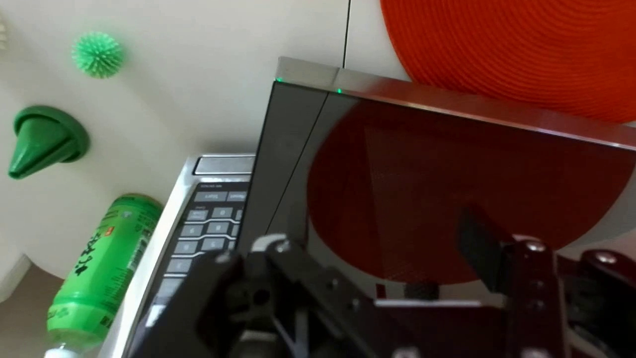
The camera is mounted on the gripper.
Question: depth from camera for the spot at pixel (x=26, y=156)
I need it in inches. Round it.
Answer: 14 inches

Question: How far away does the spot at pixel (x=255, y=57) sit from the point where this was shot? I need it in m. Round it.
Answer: 0.34 meters

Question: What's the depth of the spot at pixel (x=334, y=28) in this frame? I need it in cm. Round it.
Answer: 32 centimeters

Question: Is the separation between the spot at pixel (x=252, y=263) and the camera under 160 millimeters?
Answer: Yes

